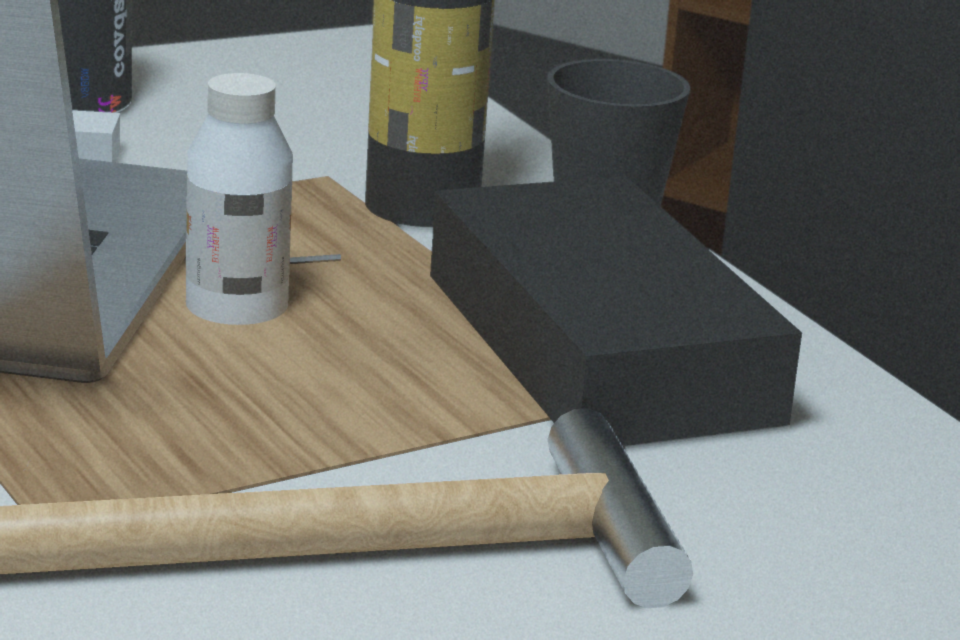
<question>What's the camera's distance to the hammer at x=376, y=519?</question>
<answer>Roughly 84.9 cm</answer>
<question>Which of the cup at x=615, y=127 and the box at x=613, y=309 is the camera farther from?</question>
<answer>The cup</answer>
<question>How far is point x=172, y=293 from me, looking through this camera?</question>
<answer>Roughly 106.2 cm</answer>
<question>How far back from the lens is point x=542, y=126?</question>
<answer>Roughly 389.2 cm</answer>
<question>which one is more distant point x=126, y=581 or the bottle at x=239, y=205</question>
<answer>The bottle at x=239, y=205</answer>
